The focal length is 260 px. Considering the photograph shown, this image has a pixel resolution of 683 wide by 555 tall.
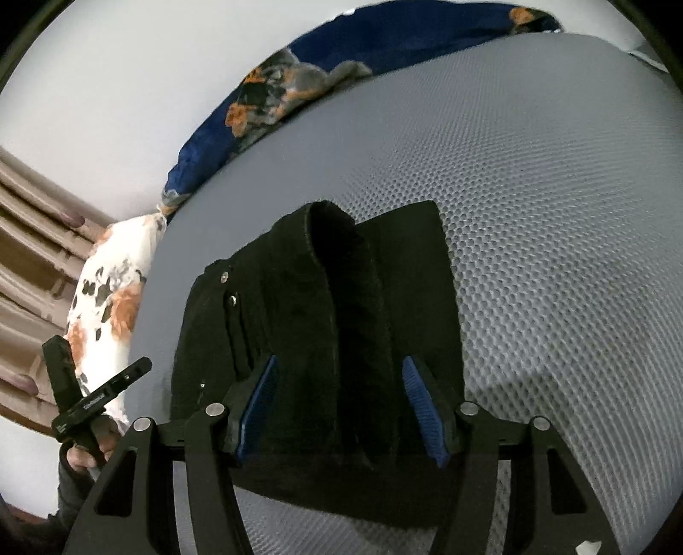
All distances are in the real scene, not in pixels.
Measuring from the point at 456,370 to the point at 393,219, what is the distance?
107 mm

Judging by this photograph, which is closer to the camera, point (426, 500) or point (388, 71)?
point (426, 500)

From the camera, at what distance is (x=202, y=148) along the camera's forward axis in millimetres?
454

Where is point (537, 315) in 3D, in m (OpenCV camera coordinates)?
(0.110, 0.014, 0.116)

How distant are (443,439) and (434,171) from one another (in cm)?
19.4

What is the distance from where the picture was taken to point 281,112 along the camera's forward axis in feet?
1.271

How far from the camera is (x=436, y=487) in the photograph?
0.103 m

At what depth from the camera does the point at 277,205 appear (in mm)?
298

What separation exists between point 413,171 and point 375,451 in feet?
0.683

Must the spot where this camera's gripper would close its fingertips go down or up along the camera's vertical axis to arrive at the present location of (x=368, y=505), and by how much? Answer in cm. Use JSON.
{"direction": "down", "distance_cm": 9.1}

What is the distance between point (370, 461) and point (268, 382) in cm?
7.9

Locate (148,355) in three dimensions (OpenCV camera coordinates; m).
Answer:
(-0.376, 0.129, 0.404)

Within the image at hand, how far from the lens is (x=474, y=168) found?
169 mm

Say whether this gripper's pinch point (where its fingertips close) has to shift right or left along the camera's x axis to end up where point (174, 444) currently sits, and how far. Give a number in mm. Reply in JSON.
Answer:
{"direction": "left", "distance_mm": 54}

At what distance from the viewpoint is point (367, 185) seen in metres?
0.225

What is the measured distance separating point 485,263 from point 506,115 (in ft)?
0.520

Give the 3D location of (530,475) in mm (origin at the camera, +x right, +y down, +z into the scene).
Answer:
(53, 52, 45)

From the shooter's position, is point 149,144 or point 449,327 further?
point 149,144

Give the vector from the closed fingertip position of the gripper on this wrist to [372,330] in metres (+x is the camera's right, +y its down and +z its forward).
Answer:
(0.018, -0.013, 0.021)

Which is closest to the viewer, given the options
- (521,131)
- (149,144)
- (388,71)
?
(521,131)

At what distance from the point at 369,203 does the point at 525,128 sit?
0.532ft

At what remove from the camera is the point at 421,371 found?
0.098 m

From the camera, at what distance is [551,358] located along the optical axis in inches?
4.08

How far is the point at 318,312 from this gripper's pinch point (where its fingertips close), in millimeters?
33

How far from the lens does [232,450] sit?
0.199 ft

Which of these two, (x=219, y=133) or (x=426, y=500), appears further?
(x=219, y=133)

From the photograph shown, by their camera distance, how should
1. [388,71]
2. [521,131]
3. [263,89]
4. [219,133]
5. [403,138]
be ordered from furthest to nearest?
[219,133], [263,89], [388,71], [403,138], [521,131]
